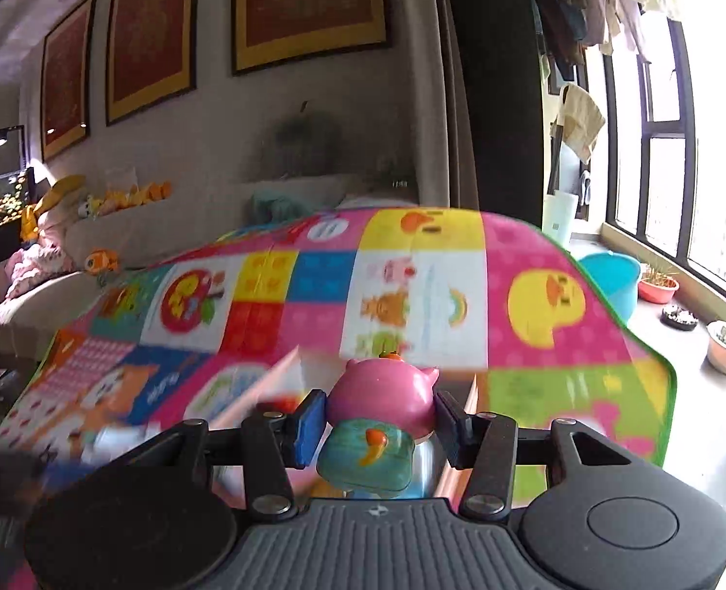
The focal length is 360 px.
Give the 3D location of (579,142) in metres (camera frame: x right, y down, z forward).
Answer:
(0.849, -0.620, 1.159)

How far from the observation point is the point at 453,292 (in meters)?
0.496

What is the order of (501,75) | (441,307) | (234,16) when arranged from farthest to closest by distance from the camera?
1. (234,16)
2. (501,75)
3. (441,307)

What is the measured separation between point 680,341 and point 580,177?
91.53 inches

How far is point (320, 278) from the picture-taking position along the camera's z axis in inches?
21.80

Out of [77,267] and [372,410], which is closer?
[372,410]

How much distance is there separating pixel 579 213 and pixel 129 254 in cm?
378.8

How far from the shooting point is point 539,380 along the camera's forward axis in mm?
385

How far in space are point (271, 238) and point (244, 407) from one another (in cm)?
40.8

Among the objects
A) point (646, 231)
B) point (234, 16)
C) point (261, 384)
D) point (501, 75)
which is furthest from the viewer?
point (646, 231)

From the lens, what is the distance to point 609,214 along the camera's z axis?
118.91 inches

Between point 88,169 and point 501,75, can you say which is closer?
point 501,75

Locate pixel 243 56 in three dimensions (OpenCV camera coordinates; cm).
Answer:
(-52.5, -103.6, 125.9)

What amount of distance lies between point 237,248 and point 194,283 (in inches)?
4.09

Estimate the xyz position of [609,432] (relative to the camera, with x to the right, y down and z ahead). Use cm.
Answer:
(25.0, 13.8, 28.6)

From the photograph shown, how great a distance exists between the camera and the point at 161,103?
1414 millimetres

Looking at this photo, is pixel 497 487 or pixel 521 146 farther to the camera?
pixel 521 146

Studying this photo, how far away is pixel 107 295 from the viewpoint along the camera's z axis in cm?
68.2

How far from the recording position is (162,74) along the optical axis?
134.8 cm

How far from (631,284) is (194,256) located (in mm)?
1173

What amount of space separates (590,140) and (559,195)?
0.920ft

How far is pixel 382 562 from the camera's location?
0.140 feet

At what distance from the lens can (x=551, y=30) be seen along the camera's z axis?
170.5 cm
